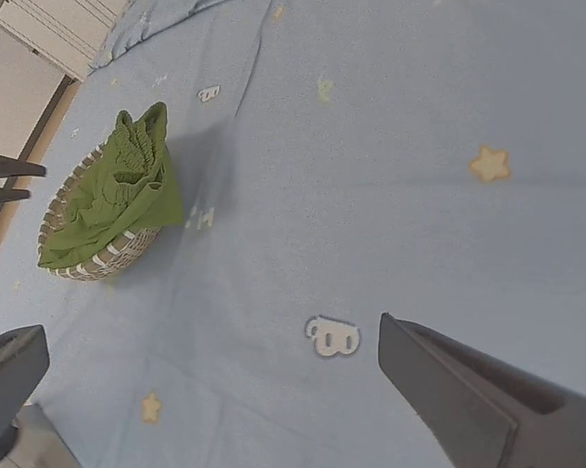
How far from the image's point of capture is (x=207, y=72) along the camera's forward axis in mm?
608

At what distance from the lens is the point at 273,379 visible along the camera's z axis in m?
0.337

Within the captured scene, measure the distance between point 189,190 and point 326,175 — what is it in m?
0.214

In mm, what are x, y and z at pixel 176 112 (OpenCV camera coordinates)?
(-211, -220, 612)

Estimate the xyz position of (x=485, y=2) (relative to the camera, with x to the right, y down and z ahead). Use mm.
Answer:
(235, -245, 348)

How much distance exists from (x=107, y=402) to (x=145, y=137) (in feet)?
1.186

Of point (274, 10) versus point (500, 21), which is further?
point (274, 10)

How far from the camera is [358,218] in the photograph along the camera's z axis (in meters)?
0.356

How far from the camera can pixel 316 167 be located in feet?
1.324

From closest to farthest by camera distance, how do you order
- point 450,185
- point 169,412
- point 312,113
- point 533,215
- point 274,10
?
point 533,215, point 450,185, point 169,412, point 312,113, point 274,10

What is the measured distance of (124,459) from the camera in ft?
1.236

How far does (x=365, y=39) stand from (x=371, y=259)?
0.285 meters

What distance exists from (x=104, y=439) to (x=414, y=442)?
36.7 cm

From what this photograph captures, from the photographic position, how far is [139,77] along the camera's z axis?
79.8 cm

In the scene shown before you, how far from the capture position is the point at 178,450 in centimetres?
35.2

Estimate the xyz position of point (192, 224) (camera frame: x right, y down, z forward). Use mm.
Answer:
(-133, -10, 473)

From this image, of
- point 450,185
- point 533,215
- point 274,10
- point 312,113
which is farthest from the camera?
point 274,10

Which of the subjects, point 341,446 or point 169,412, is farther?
point 169,412

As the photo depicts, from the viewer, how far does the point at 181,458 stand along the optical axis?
1.132 feet

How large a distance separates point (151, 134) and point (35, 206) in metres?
0.650

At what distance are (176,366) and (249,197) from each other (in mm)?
216

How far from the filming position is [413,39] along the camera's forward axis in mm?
389
